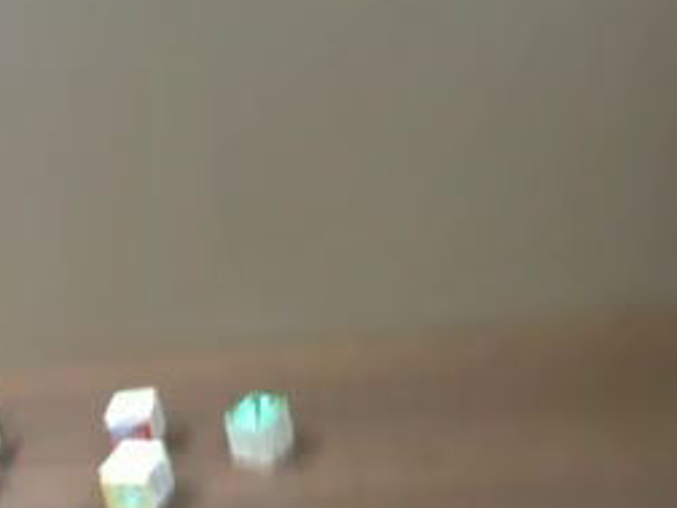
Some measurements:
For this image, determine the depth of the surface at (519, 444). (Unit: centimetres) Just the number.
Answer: 52.4
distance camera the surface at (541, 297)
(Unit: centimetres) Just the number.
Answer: 64.9
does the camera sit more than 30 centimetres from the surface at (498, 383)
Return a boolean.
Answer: true
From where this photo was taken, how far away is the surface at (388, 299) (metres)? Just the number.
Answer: 0.659
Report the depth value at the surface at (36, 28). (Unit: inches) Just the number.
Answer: 23.4
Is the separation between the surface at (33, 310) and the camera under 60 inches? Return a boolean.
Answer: true
